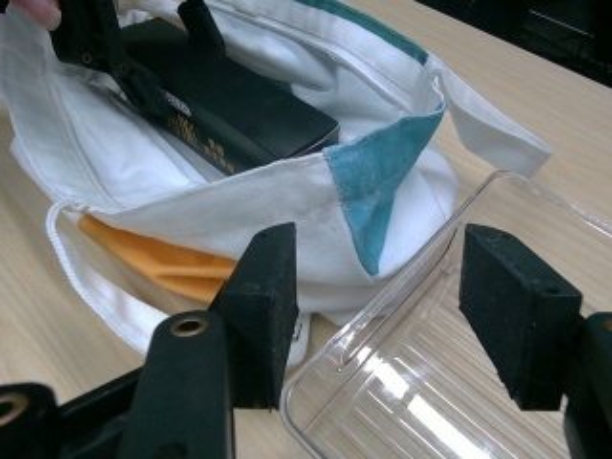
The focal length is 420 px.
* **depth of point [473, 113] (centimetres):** 21.5
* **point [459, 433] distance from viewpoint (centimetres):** 19.0
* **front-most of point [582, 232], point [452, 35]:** point [582, 232]
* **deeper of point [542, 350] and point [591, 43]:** point [591, 43]
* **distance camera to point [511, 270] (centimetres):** 7.4
